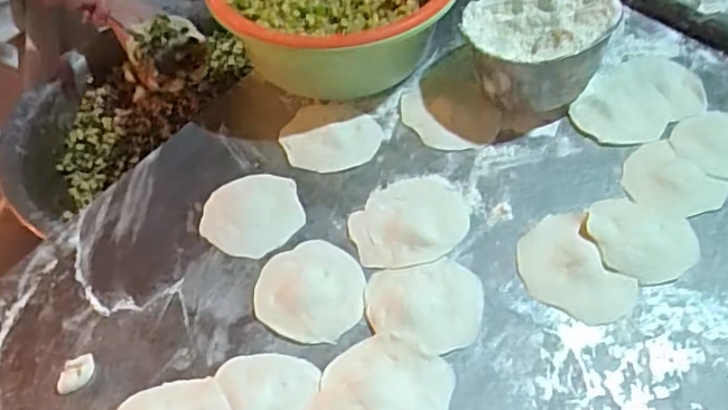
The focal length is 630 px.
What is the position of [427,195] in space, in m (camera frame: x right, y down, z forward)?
(0.062, -0.009, 0.615)

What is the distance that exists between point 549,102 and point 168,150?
402mm

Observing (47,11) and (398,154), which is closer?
(398,154)

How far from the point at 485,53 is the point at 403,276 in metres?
0.24

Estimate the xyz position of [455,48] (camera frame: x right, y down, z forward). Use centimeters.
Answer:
(11.0, -18.8, 75.5)

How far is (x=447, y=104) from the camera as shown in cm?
68.4

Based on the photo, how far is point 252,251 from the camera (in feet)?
1.90

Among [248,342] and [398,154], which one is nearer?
[248,342]

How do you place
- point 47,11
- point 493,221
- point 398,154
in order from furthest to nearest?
point 47,11 > point 398,154 > point 493,221

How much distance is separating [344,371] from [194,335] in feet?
0.44

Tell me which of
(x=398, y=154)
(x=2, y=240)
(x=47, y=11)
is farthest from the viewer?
(x=47, y=11)

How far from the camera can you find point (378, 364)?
0.50m

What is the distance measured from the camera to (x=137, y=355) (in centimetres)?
52.5

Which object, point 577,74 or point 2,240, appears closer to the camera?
point 577,74

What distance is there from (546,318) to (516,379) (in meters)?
0.06

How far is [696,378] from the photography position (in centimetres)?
48.6

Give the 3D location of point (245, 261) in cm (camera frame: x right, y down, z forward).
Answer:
(-10.8, 5.2, 57.5)

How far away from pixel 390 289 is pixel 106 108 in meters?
0.60

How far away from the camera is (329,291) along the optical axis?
539 millimetres

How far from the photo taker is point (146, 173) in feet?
2.14

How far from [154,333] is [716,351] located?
0.46 meters

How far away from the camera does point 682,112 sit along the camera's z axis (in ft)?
2.15

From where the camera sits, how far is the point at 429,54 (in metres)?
0.73
